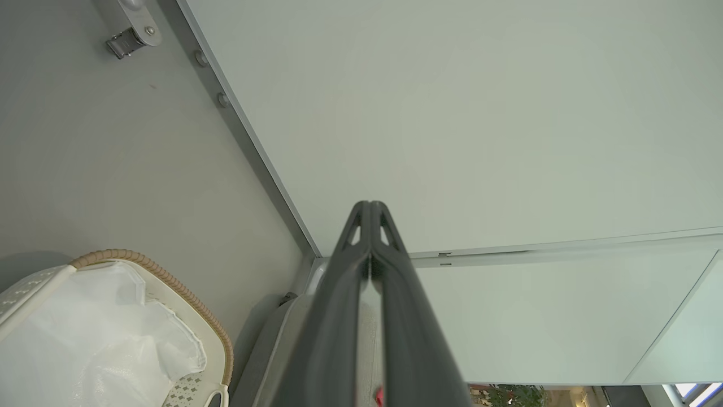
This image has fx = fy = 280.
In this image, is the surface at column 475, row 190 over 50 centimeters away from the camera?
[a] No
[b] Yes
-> [b]
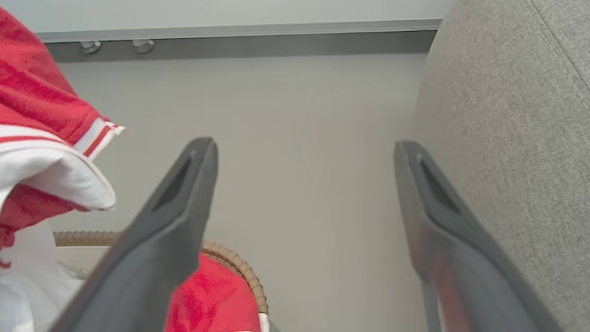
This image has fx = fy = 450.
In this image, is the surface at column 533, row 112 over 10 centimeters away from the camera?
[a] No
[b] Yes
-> [b]
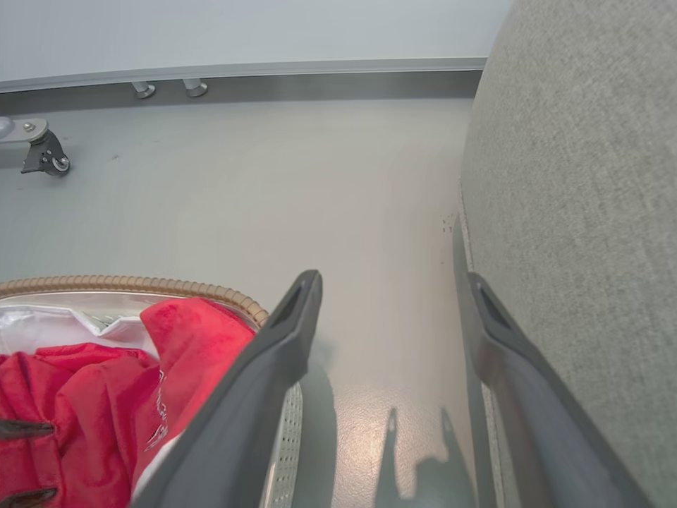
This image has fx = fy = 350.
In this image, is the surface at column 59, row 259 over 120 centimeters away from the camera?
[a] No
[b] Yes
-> [a]
